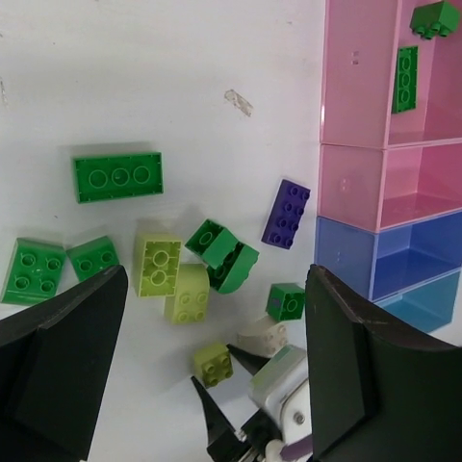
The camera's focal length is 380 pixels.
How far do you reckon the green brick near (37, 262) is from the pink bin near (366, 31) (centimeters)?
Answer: 31.0
